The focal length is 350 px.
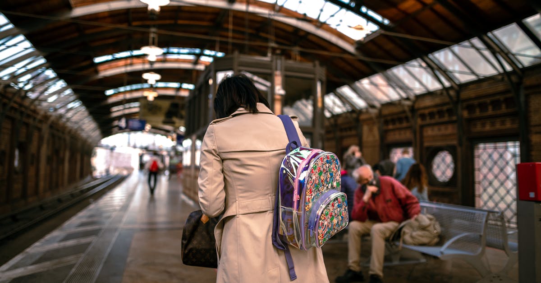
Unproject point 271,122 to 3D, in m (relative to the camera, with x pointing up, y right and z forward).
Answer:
(0.10, 0.01, 1.85)

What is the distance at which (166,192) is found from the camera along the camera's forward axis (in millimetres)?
17641

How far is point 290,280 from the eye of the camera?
66.4 inches

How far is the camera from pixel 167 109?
20.0 m

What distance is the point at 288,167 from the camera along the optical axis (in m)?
1.66

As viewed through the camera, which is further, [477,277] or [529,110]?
[529,110]

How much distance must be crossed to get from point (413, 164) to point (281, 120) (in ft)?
14.8

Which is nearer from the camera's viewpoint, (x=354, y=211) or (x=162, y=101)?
(x=354, y=211)

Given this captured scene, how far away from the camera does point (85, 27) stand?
44.8 ft

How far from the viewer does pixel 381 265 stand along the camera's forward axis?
13.4 ft

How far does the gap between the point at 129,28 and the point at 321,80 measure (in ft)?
18.0

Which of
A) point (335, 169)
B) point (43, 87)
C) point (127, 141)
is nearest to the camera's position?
point (335, 169)

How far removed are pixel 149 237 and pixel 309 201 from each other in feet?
18.3

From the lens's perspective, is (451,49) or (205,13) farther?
(205,13)

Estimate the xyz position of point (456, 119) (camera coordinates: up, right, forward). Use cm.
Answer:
(78, 669, 1253)

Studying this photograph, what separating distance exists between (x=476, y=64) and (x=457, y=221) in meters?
9.48

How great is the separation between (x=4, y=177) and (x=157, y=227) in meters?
9.95

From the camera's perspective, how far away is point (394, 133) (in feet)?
52.5

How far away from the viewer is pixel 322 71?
34.0 ft

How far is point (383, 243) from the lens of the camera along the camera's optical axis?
13.9 feet

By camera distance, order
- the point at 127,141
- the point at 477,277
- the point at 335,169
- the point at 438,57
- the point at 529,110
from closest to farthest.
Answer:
the point at 335,169 → the point at 477,277 → the point at 529,110 → the point at 438,57 → the point at 127,141

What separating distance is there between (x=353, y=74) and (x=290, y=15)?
14.9ft

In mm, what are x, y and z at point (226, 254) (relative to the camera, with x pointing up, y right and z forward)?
(-539, -212, 1668)
